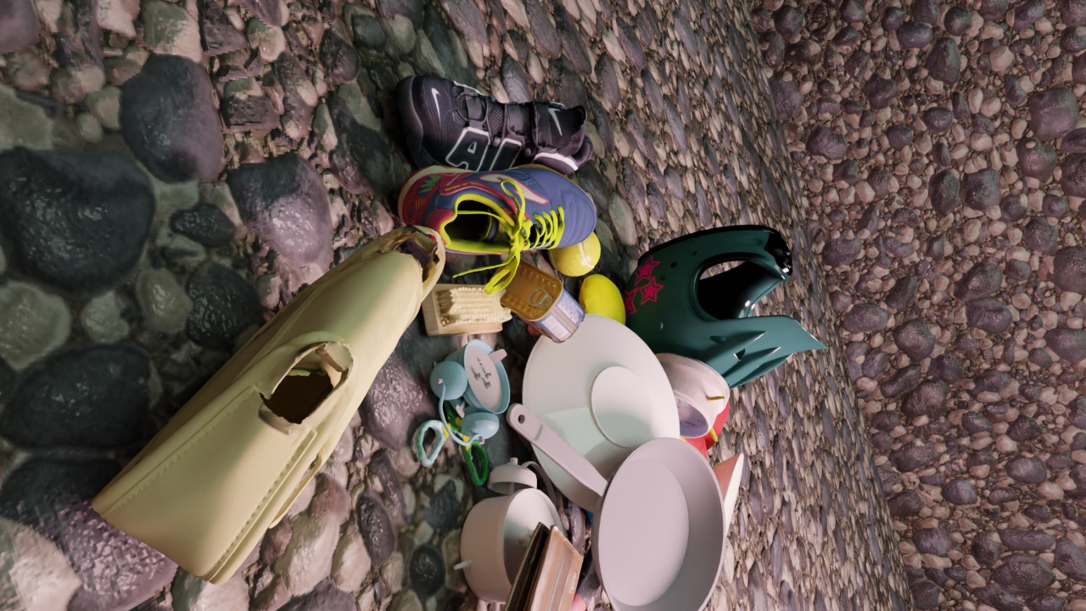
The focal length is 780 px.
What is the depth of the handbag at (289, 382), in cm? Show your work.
Edge pixels: (442, 242), (151, 547)
True size ≈ 26.6 cm
Size in pixels = sqrt((442 - 151)^2 + (547 - 242)^2) = 422 px
Distance = focal length * true size / size in pixels = 780 * 26.6 / 422 = 49.2 cm
